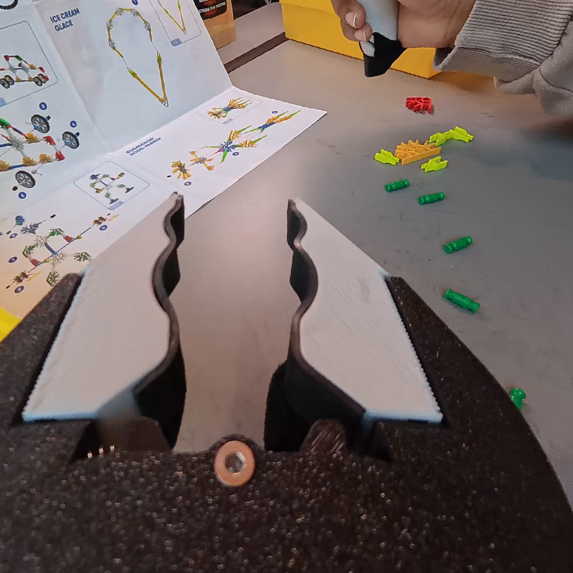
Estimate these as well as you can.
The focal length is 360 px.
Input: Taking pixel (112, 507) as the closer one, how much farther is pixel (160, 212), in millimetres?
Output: 66
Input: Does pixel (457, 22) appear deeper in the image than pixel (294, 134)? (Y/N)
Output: N.
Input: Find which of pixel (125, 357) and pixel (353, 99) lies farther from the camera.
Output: pixel (353, 99)
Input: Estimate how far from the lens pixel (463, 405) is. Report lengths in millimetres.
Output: 72
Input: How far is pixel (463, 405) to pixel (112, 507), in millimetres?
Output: 60
